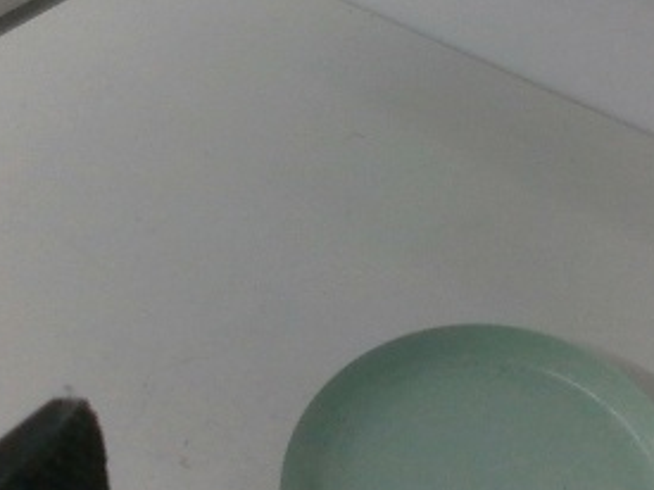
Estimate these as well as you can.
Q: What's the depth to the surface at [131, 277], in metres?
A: Approx. 0.632 m
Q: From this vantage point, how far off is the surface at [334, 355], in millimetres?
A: Approx. 583 mm
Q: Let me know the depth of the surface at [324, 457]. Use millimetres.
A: Approx. 539 mm
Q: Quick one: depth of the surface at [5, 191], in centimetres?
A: Approx. 68.9 cm
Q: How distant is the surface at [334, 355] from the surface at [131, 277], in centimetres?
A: Approx. 13.3 cm
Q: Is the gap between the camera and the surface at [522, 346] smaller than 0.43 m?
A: No
